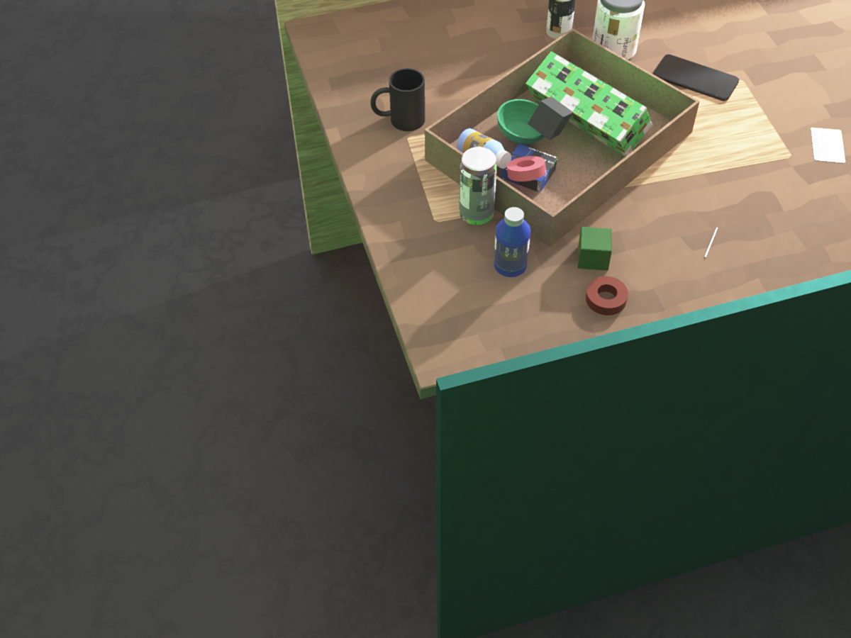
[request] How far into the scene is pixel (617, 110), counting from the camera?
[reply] about 191cm
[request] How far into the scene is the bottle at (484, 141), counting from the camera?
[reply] about 190cm
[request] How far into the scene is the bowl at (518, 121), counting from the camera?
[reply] about 199cm
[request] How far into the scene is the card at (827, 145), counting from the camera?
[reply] about 197cm
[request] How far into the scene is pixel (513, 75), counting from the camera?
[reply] about 201cm
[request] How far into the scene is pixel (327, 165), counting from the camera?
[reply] about 256cm
